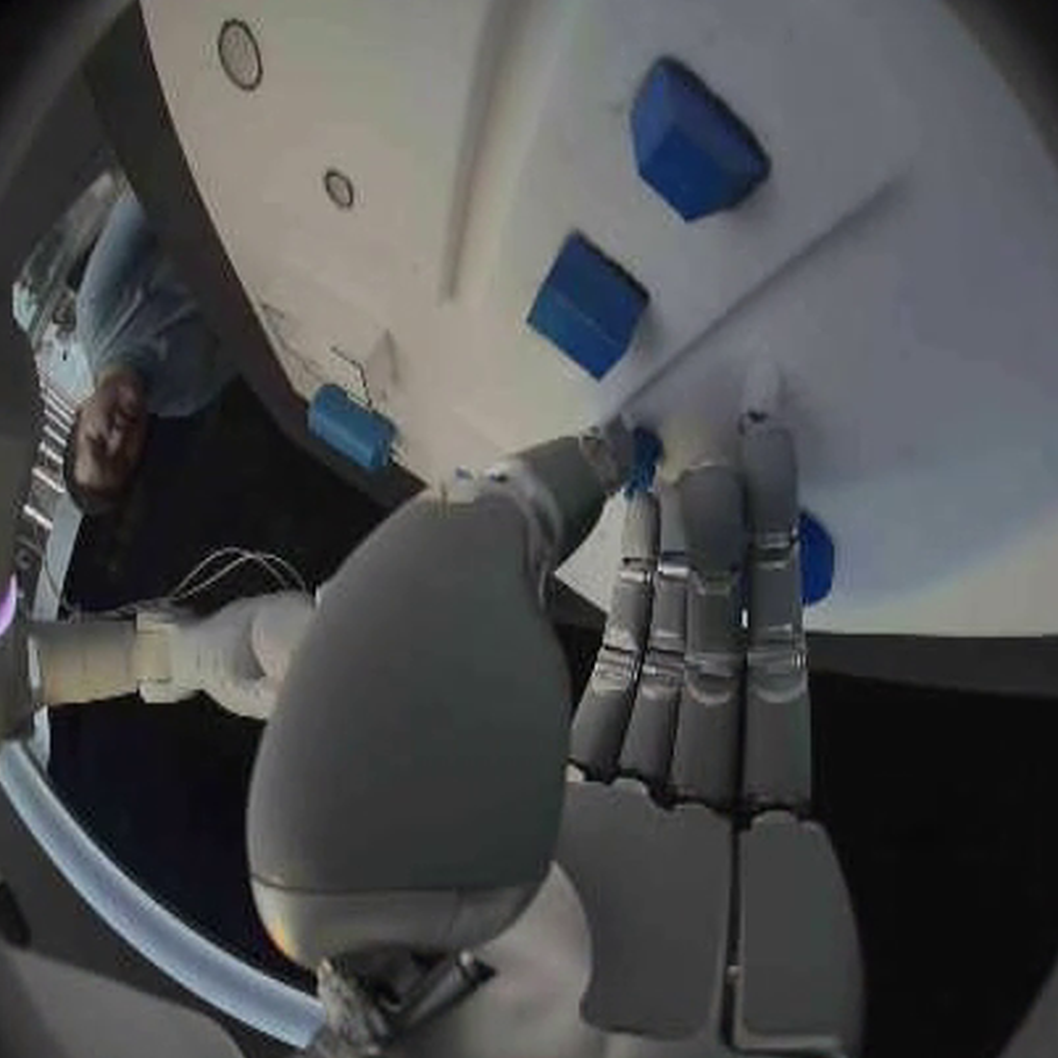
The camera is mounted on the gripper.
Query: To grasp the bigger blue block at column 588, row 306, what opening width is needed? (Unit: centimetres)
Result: Around 2.0 cm.
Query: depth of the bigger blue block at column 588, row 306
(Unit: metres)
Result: Around 0.065 m.
